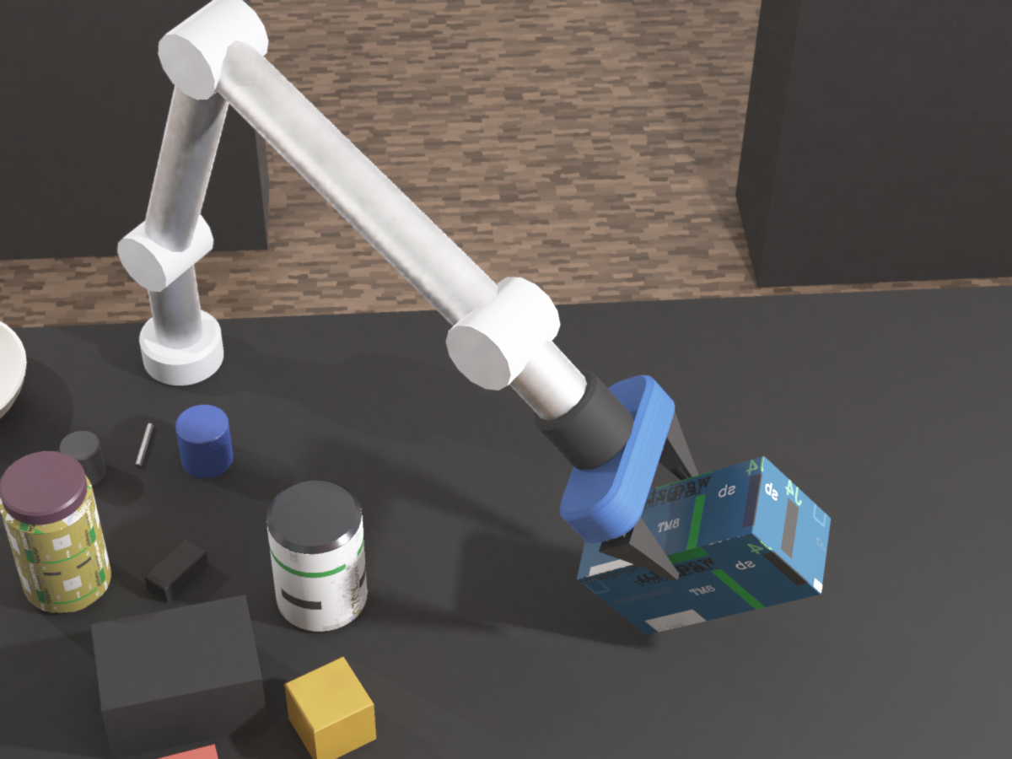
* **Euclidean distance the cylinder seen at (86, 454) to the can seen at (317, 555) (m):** 0.3
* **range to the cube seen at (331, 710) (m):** 1.4
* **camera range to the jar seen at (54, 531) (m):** 1.4
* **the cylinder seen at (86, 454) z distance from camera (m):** 1.6
